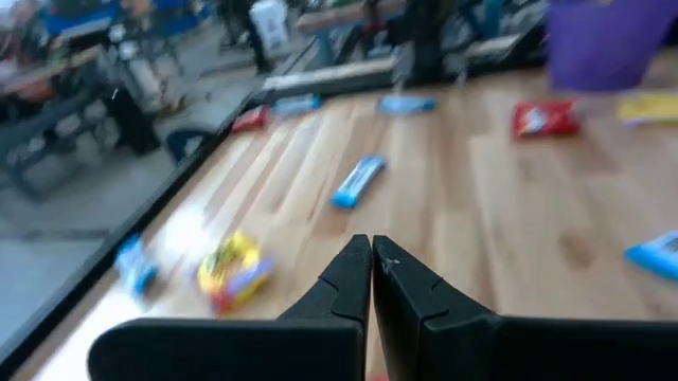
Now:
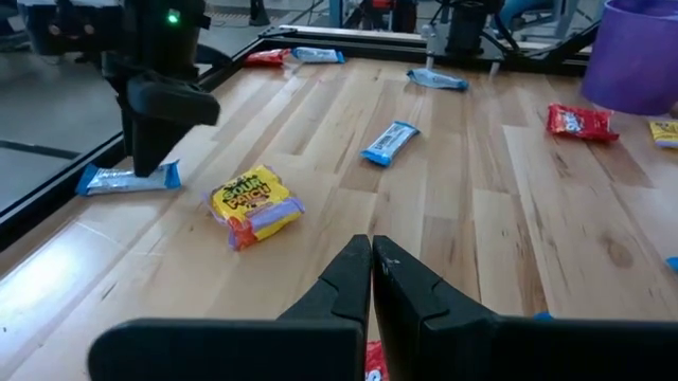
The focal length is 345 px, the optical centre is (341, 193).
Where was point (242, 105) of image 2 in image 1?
[228, 172]
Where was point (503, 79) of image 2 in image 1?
[472, 86]
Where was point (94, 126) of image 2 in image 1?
[136, 201]
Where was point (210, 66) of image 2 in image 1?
[200, 139]
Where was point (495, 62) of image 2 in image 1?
[462, 72]
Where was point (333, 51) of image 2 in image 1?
[311, 96]
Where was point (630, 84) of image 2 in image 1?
[591, 66]
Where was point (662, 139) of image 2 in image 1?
[629, 117]
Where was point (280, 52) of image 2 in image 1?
[261, 110]
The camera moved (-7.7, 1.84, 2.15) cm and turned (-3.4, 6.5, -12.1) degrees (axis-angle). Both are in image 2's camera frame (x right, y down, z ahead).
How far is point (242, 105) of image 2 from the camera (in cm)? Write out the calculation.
Match in image 1: (228, 172)
Lens distortion: small
With the camera's turn undone = (228, 172) rotated by (3.4, -6.5, 12.1) degrees = (192, 121)
Parallax in x = 192 − 242 = -50 px
Pixels from centre = 192 − 341 = -149 px
Depth = (focal length × move right − pixels from centre × move ahead) / parallax = (345 × (-7.7) − (-149) × 2.15) / (-50) = (-2656.5 − (-320.35)) / (-50) = -2336.15 / (-50) = 46.7 cm
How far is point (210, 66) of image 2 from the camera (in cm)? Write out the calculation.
Match in image 1: (200, 139)
Lens distortion: small
With the camera's turn undone = (200, 139) rotated by (3.4, -6.5, 12.1) degrees = (168, 80)
Parallax in x = 168 − 210 = -42 px
Pixels from centre = 168 − 341 = -173 px
Depth = (focal length × move right − pixels from centre × move ahead) / parallax = (345 × (-7.7) − (-173) × 2.15) / (-42) = (-2656.5 − (-371.95)) / (-42) = -2284.55 / (-42) = 54.4 cm
